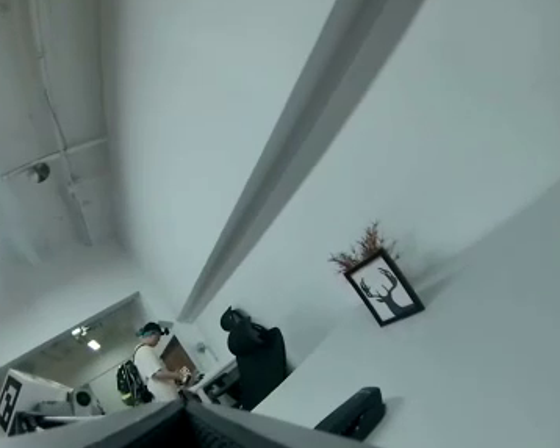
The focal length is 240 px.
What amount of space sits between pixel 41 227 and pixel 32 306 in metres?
0.988

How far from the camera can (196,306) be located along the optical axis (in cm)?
217.7

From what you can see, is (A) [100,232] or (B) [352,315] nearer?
(B) [352,315]

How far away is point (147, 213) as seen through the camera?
72.24 inches

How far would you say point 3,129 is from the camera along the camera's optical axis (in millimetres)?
1038

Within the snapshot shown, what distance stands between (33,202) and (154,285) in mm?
1693

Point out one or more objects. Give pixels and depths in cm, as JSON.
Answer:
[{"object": "handset", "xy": [351, 412], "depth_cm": 30.7}]

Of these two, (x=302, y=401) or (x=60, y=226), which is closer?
(x=302, y=401)

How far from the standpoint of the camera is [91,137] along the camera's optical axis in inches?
66.51

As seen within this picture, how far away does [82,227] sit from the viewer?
229.9 centimetres

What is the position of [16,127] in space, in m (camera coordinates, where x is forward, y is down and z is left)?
(1.125, -0.944, 1.883)

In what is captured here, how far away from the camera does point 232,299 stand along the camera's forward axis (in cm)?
171.8

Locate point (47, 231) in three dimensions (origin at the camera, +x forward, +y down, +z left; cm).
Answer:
(196.6, -9.9, 267.9)

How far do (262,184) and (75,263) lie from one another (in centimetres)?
279.0

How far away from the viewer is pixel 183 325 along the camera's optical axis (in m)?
2.451

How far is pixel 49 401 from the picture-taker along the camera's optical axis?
0.110 meters

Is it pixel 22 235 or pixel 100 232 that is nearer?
pixel 22 235

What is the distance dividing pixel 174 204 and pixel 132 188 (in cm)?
71.9
